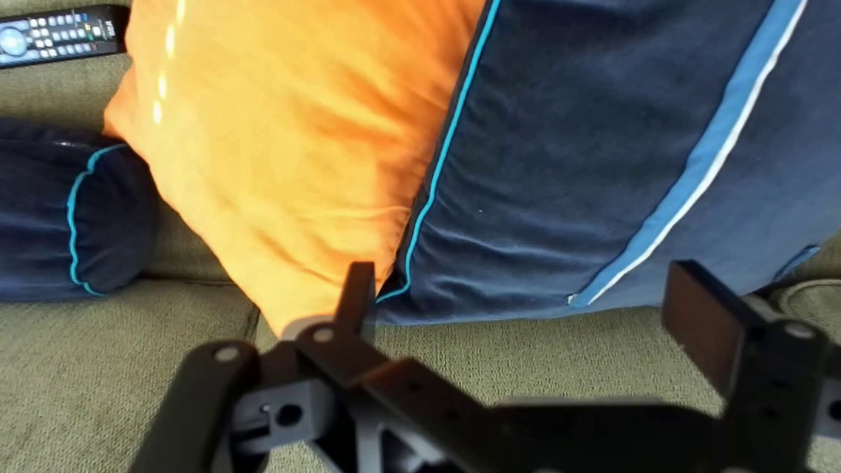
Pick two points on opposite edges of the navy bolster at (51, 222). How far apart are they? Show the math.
True size ~ 17.4 cm
Endpoints: (51, 126), (51, 301)
Size in the image = 301 - 126 = 175 px
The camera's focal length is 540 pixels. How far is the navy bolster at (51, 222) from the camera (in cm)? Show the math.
Distance = focal length * true size / size in the image = 540 * 17.4 / 175 = 53.7 cm
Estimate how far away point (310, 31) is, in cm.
36.0
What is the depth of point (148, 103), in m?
0.455
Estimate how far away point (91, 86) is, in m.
0.589
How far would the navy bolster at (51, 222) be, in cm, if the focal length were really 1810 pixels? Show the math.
Distance = focal length * true size / size in the image = 1810 * 17.4 / 175 = 180.0 cm
